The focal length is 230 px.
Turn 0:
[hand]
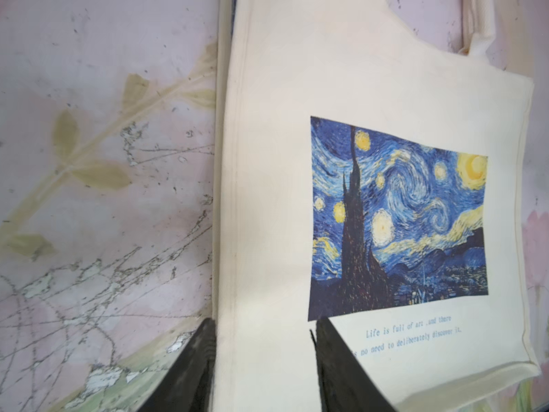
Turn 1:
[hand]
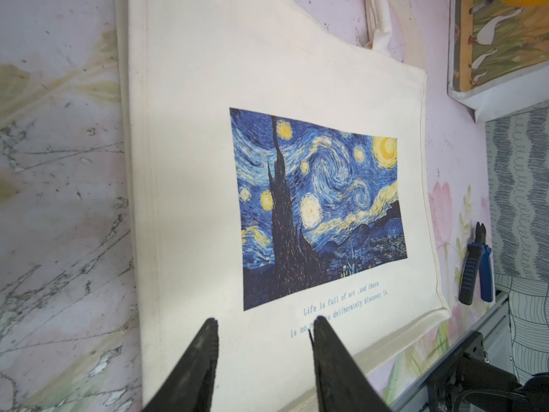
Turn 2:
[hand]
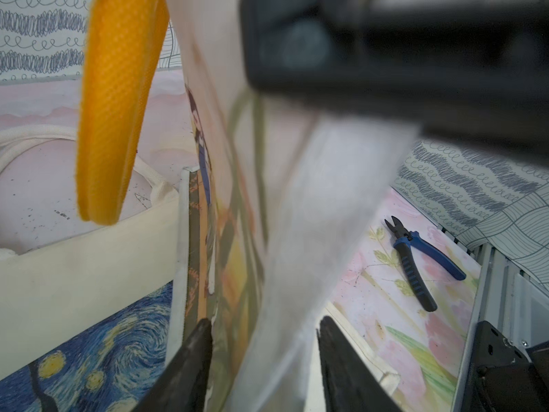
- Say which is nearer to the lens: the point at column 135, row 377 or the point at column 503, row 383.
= point at column 135, row 377
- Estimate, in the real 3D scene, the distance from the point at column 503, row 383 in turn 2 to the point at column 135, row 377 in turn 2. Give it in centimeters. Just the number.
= 39.4
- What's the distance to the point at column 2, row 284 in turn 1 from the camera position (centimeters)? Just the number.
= 11.3
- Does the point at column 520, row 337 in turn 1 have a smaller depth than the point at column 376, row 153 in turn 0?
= no
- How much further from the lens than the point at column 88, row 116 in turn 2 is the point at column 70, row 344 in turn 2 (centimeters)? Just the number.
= 12.4
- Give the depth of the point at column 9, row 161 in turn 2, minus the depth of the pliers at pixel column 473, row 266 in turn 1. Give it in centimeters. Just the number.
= -15.6
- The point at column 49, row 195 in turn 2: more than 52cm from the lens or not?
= no
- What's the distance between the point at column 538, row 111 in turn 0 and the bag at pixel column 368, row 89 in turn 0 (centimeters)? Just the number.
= 31.3
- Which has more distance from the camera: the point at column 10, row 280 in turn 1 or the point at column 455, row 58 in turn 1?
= point at column 455, row 58 in turn 1
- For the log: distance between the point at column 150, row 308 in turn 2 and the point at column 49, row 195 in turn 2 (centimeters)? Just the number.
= 18.5
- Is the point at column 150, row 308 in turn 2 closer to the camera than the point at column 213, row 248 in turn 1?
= no
